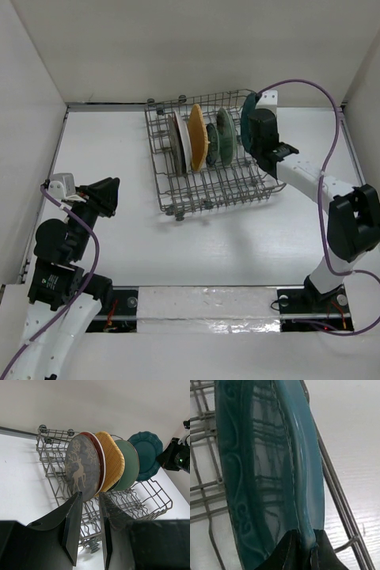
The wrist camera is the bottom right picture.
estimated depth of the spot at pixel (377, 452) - 0.392 m
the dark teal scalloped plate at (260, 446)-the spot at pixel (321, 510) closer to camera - the spot at pixel (321, 510)
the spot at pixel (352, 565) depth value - 0.332 m
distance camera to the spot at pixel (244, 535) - 0.202 m
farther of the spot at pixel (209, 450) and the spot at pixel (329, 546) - the spot at pixel (209, 450)
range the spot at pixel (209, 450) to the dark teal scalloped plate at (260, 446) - 0.210 m
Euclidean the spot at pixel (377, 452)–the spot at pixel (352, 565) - 0.144 m
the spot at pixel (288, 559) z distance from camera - 0.104 m
